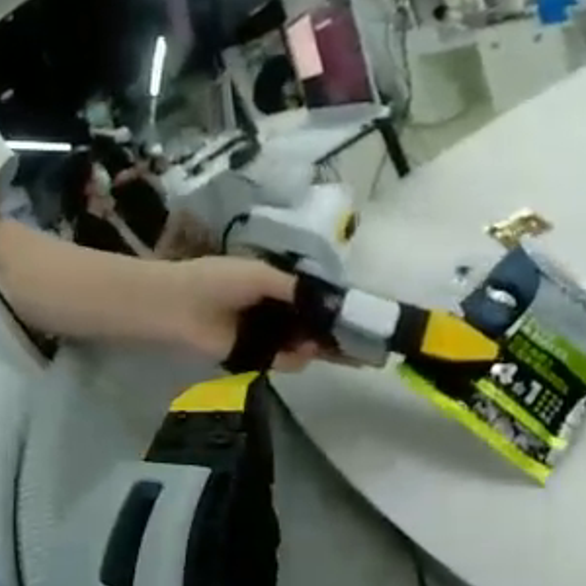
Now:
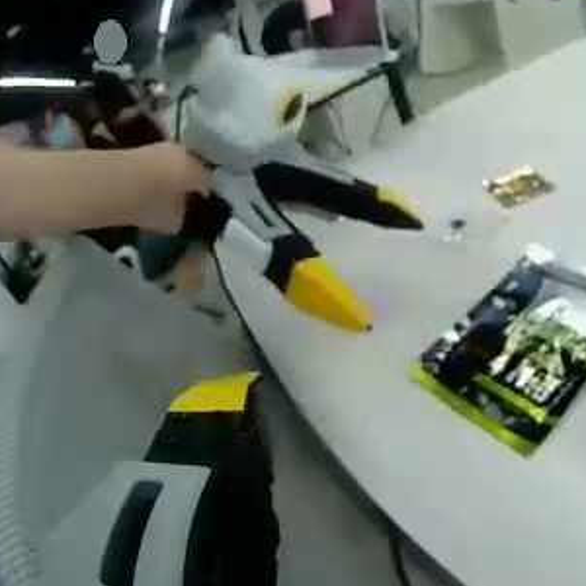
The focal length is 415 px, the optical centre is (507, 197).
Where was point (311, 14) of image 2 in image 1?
[302, 74]
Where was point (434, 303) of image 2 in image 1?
hidden
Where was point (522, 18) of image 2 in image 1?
[506, 61]
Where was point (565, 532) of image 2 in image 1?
out of view
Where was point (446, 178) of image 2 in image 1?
[447, 226]
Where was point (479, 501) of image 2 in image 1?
[506, 522]
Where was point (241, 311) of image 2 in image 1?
hidden
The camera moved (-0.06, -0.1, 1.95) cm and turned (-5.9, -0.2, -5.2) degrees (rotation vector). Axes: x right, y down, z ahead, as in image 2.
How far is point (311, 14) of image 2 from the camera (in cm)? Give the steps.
Same point in image 1: (302, 74)
Lens distortion: too large to triangulate
Depth ≈ 79.9 cm
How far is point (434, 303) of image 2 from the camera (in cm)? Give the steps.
Same point in image 1: hidden, so can't triangulate
Depth ≈ 34.4 cm
